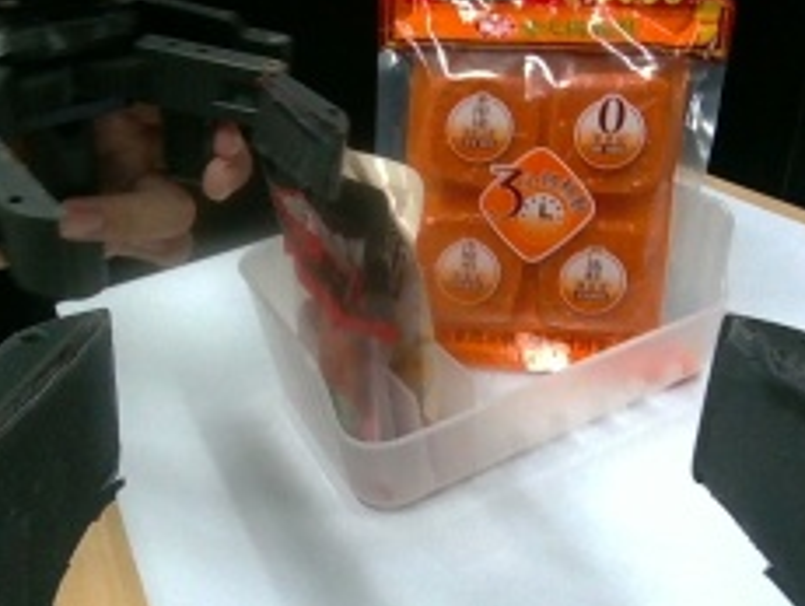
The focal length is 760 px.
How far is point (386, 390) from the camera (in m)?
0.35
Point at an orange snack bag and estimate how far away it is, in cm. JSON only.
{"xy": [558, 1], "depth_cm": 40.3}
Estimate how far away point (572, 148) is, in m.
0.41
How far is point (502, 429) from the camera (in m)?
0.36
